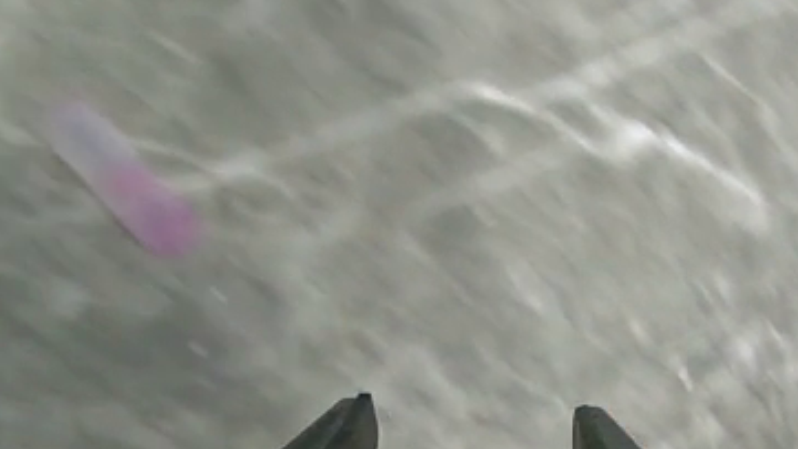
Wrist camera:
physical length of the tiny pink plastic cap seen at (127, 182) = 4.3cm
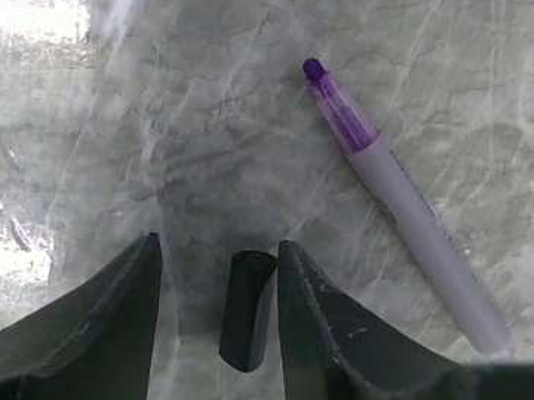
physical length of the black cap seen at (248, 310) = 3.3cm
